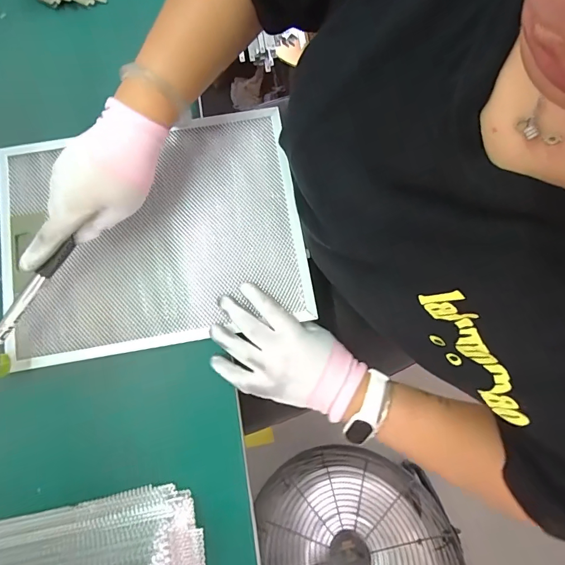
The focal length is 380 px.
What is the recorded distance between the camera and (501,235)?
0.22 metres

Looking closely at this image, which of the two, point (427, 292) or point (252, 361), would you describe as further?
point (252, 361)

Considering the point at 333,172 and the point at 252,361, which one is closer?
the point at 333,172

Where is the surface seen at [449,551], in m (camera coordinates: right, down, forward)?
(0.339, 0.540, 0.900)

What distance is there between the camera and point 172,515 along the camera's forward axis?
388mm

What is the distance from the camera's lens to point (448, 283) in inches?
9.89

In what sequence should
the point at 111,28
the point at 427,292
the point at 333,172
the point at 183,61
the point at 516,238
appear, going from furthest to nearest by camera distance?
the point at 111,28, the point at 183,61, the point at 333,172, the point at 427,292, the point at 516,238

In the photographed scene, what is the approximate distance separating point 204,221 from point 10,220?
223 millimetres

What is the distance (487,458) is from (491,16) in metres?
0.35

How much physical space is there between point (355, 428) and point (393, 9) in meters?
0.38

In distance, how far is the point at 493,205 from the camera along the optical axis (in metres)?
0.23

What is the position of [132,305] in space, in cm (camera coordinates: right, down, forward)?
(-16.9, 2.1, 42.5)

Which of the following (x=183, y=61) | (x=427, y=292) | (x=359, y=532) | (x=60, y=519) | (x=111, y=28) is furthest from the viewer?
(x=359, y=532)

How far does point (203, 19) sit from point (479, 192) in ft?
0.97

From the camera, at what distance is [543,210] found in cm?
20.9

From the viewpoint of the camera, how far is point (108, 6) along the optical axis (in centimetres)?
45.0

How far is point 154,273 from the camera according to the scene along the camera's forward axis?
0.43 m

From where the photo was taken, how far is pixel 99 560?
342 mm

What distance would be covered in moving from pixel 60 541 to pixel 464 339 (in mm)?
386

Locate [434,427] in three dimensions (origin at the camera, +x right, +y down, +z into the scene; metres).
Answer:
(0.142, 0.132, 0.396)

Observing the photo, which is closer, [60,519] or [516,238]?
[516,238]

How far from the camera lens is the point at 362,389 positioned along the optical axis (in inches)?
16.70

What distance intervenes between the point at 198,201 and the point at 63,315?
0.640 ft
